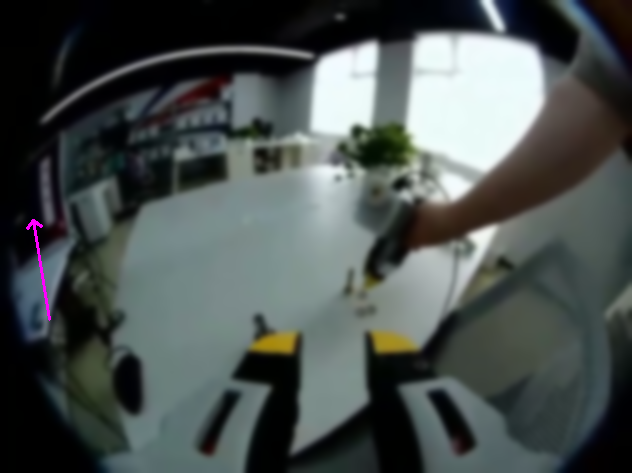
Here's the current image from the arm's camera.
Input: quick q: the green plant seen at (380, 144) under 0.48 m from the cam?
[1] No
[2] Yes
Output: 1
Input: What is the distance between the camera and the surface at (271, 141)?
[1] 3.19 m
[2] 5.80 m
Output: 1
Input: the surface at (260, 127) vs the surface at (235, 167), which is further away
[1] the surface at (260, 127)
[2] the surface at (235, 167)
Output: 1
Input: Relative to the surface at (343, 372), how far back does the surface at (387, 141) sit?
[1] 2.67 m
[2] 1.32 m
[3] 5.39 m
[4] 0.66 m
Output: 4
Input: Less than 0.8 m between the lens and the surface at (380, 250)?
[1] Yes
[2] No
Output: 1
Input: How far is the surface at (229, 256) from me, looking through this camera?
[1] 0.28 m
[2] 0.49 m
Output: 2
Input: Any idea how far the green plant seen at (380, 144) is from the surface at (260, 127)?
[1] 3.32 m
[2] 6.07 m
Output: 1
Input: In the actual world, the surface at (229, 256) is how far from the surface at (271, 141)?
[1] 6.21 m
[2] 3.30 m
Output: 2
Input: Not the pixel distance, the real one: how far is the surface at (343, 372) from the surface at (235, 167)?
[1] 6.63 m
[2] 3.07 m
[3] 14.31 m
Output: 2
